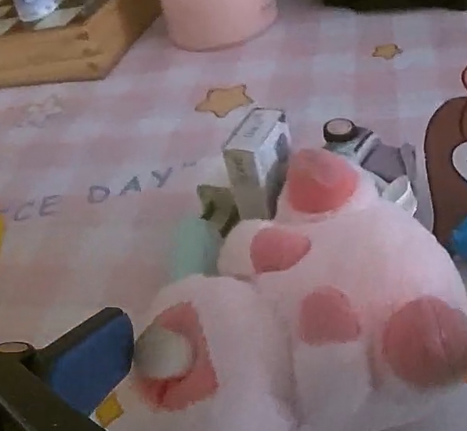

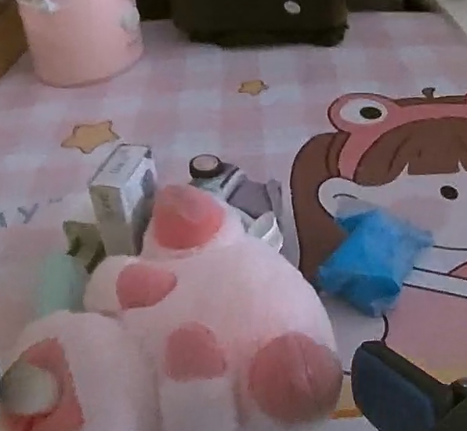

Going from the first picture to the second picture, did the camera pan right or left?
Right
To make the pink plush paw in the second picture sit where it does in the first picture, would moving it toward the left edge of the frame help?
No
